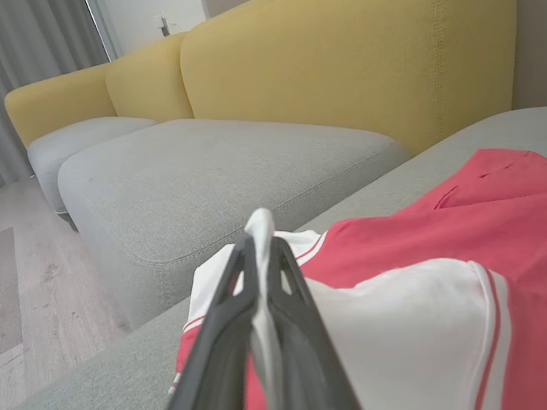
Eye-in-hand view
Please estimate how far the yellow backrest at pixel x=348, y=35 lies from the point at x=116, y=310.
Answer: About 89.3cm apart.
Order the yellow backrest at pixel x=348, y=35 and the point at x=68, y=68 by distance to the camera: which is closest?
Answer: The yellow backrest at pixel x=348, y=35, by the look of it.
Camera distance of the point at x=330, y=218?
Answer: Looks like 40.1cm.
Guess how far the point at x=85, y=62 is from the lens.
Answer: 306.9cm, roughly.
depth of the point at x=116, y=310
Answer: Approximately 95.7cm.
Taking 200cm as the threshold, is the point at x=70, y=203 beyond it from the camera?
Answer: No
